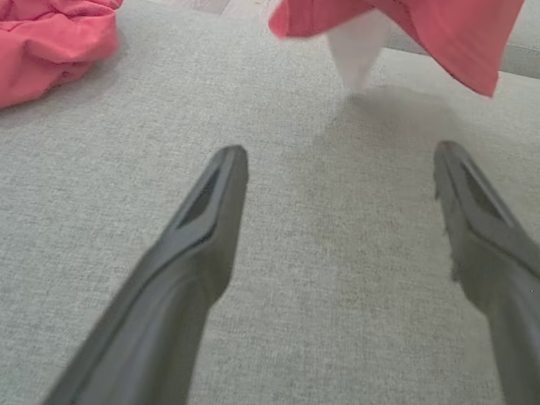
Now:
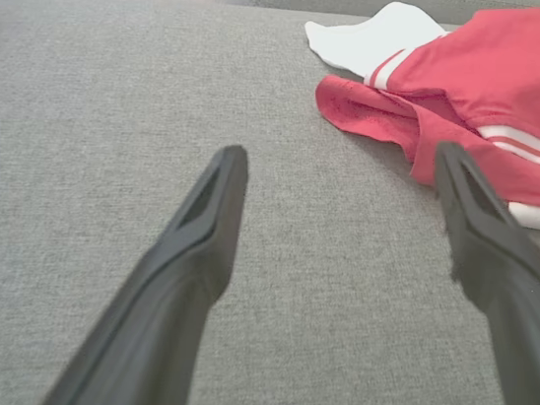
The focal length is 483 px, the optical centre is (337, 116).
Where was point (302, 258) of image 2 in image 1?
[411, 272]
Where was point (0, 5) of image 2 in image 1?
[154, 17]
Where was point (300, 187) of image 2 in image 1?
[409, 210]
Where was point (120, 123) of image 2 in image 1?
[258, 132]
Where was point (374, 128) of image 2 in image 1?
hidden
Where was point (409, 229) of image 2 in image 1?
hidden
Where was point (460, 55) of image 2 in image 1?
moved
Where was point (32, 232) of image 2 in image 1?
hidden
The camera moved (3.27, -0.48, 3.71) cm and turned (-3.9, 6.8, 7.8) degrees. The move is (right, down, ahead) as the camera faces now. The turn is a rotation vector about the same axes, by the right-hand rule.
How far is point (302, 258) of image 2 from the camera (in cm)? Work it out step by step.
Same point in image 1: (411, 272)
Lens distortion: small
Without the rotation = (411, 272) rotated by (3.9, -6.8, -7.8) degrees = (370, 227)
Parallax in x = 370 - 302 = 68 px
Pixels from centre = 370 - 337 = 33 px
Depth = (focal length × move right - pixels from centre × move ahead) / parallax = (483 × 3.27 - 33 × 3.71) / 68 = (1579.41 - 122.43) / 68 = 1456.98 / 68 = 21.4 cm
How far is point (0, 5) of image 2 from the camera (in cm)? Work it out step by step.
Same point in image 1: (154, 17)
Lens distortion: too large to triangulate
Depth by eye ≈ 36.0 cm
